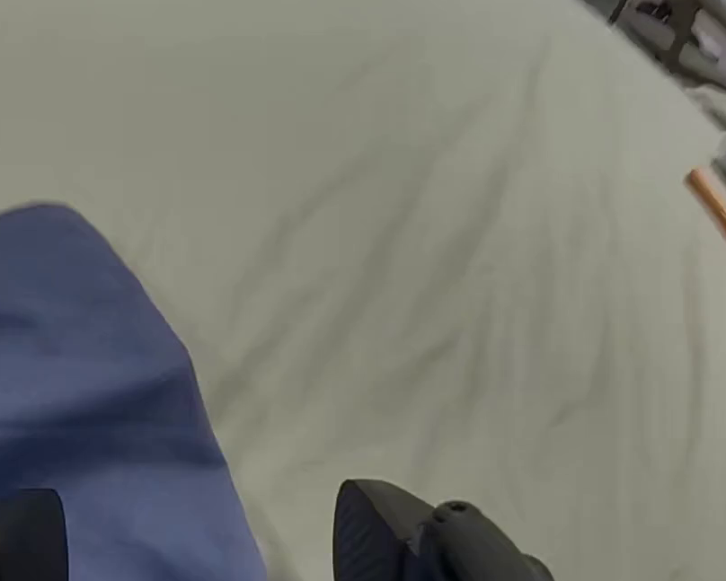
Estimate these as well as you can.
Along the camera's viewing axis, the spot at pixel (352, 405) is 0.184 meters out.
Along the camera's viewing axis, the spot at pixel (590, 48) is 0.601 meters out.
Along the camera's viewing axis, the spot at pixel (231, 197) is 0.230 meters out.
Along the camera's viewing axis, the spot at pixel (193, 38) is 0.321 meters out.
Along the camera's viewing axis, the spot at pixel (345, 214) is 0.245 meters out.
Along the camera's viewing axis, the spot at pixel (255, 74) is 0.306 meters out.
